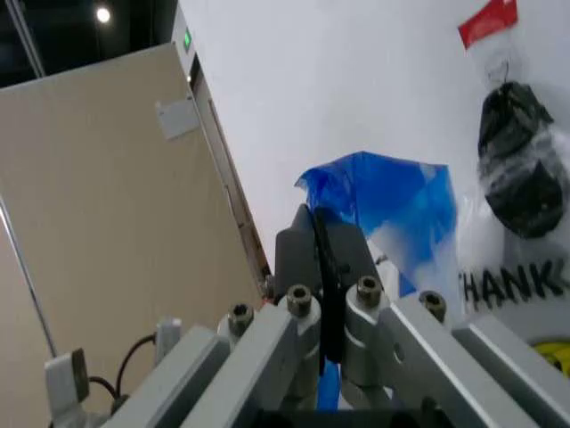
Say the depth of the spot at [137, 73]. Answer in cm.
213cm.
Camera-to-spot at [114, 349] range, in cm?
188cm.
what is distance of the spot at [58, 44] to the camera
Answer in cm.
378cm.
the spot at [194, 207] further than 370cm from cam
No.
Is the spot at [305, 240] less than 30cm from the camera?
Yes.
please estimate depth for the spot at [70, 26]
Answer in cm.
370cm.
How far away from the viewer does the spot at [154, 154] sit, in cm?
210cm.
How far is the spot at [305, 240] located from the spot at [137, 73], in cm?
241cm.
